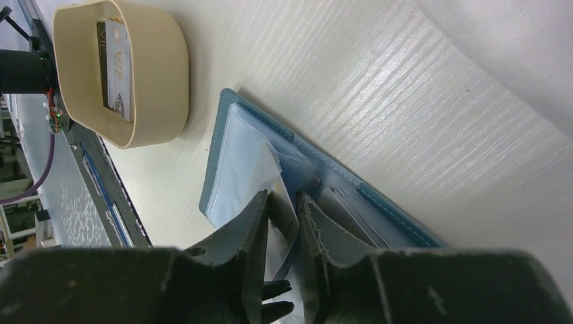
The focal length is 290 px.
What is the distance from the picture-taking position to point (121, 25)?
254 millimetres

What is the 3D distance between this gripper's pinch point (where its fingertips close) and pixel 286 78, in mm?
62

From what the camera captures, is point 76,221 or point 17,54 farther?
point 76,221

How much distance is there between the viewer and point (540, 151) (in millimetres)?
92

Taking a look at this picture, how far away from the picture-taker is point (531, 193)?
0.10 metres

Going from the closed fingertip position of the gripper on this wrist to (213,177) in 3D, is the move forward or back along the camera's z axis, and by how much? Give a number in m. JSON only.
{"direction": "forward", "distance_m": 0.049}

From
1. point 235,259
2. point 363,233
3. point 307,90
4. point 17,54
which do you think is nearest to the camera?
point 235,259

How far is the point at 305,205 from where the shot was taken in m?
0.12

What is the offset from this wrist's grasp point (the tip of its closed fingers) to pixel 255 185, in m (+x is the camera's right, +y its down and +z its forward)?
(-0.014, -0.005, 0.008)

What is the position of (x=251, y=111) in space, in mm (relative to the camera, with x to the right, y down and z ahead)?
(-19, -29, 166)

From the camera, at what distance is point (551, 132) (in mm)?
90

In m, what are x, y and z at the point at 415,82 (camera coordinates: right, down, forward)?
(0.051, -0.031, 0.113)

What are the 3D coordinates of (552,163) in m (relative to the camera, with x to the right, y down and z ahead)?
(0.084, 0.000, 0.091)

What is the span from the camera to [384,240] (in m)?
0.12

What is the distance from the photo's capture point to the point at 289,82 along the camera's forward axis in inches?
6.06

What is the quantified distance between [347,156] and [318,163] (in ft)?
0.05

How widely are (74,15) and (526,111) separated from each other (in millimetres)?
355

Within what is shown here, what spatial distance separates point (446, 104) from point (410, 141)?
1.9 centimetres

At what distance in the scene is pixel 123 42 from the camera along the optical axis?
0.26 metres

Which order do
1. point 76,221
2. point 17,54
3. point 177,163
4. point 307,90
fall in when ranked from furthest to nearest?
point 76,221
point 17,54
point 177,163
point 307,90

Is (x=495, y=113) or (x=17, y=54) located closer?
(x=495, y=113)

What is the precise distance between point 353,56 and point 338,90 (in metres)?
0.02

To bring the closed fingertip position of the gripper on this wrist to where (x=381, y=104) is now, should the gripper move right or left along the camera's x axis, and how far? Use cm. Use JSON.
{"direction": "right", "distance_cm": 4.2}

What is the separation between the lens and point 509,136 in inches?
3.81

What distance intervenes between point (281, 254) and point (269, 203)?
2.4cm

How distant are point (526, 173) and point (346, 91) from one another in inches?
2.89

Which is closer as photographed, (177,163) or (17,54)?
(177,163)
